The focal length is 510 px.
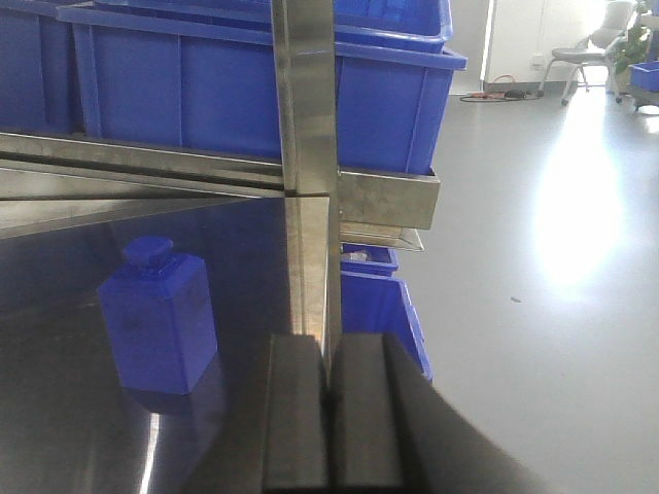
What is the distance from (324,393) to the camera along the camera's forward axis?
9.5 centimetres

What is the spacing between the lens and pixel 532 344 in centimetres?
152.3

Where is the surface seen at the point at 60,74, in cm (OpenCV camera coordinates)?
(-34.1, -19.9, 65.5)

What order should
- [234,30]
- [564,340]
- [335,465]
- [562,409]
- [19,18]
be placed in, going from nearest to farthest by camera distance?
[335,465], [234,30], [19,18], [562,409], [564,340]

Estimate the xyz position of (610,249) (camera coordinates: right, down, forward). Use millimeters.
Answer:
(1122, 76, 2034)

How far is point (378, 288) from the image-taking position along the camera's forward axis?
1125mm

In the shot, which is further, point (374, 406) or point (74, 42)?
point (74, 42)

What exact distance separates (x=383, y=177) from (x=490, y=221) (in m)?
1.845

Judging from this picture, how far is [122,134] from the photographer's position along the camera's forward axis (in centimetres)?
62.5

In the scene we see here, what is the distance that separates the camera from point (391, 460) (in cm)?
8.0

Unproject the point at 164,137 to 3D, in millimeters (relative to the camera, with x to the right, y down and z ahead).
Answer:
(-200, -114, 627)

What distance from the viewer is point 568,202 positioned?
249.6cm

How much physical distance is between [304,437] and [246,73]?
563mm

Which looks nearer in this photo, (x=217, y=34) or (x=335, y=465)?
(x=335, y=465)

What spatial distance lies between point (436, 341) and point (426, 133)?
1041 millimetres

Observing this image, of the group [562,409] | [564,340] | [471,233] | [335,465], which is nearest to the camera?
[335,465]

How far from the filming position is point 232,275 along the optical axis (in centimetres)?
41.7

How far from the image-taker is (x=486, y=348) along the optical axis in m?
1.510

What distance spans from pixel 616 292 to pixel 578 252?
29.3 cm

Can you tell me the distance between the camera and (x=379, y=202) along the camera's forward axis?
0.634m

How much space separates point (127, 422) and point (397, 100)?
46.8 centimetres

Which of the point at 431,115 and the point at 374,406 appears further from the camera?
the point at 431,115

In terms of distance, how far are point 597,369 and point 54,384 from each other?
146.6 centimetres
